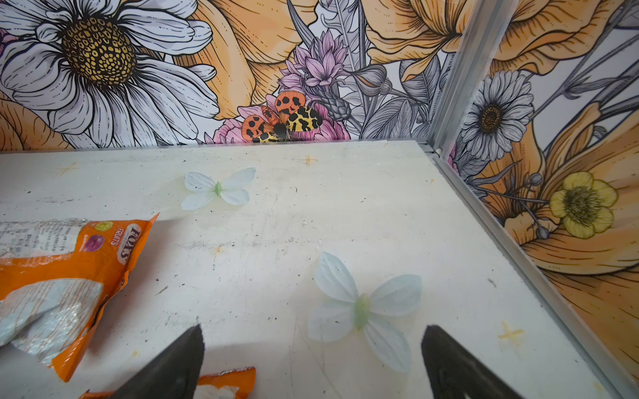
If the pale butterfly decal at pixel x=356, y=311 were picked up and set down at the orange packet at pixel x=236, y=381, it would have traveled across the image to the left.
Toward the pale butterfly decal at pixel x=356, y=311, the orange packet at pixel x=236, y=381 must move in the image in this vertical direction: up.
